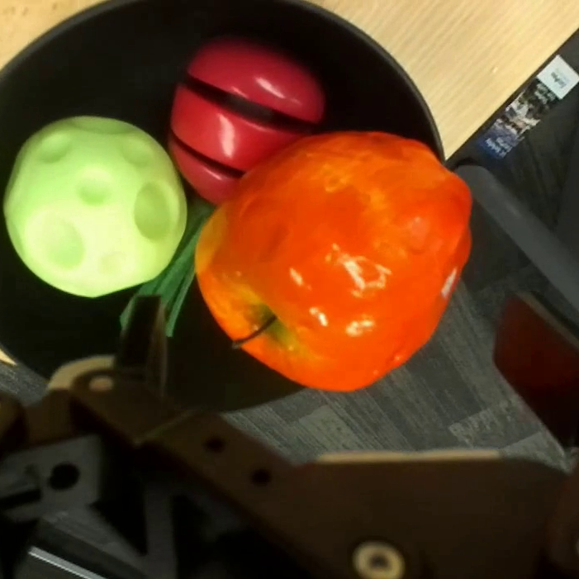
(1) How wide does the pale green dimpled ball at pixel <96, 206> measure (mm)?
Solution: 70 millimeters
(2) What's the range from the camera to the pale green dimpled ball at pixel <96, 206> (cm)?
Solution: 22.8 centimeters
